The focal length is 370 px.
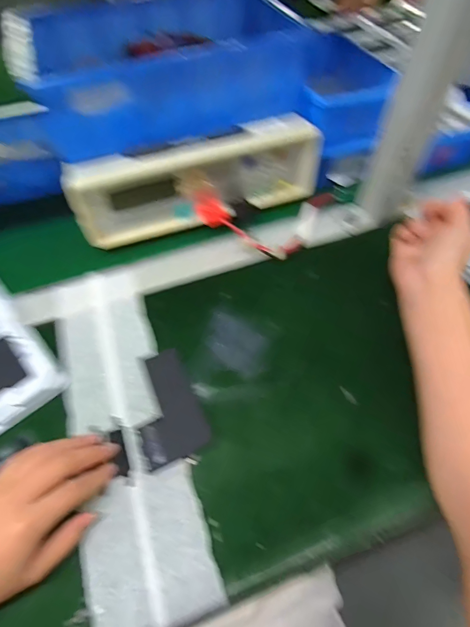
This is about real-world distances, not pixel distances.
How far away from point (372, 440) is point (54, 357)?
0.315m

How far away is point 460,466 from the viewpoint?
0.281m

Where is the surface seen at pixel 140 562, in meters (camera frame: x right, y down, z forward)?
(-0.071, 0.188, 0.281)

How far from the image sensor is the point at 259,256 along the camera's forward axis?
44.7 cm

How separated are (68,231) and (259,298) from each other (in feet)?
0.903

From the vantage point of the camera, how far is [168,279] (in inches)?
17.36

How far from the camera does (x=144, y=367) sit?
373 millimetres

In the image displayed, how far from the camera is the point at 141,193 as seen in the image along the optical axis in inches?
16.63

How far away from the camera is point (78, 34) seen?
17.85 inches

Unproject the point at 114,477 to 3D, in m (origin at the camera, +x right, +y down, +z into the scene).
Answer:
(-0.101, 0.138, 0.313)

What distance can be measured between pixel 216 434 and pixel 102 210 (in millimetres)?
272

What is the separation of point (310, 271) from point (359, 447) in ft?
0.670

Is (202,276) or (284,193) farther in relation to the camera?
(284,193)

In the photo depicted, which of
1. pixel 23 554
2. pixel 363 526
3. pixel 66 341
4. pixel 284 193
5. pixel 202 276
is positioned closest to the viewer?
pixel 23 554

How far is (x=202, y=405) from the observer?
1.153 ft

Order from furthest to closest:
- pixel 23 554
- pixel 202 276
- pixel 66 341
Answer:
pixel 202 276 > pixel 66 341 > pixel 23 554

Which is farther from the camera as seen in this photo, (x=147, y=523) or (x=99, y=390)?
(x=99, y=390)

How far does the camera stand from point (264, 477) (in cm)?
31.3

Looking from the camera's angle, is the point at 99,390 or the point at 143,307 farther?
the point at 143,307

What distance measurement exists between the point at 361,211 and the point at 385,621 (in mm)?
766

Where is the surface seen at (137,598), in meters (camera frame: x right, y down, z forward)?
(-0.070, 0.205, 0.268)

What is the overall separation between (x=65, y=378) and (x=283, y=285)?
0.251 metres

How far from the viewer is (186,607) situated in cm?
26.2
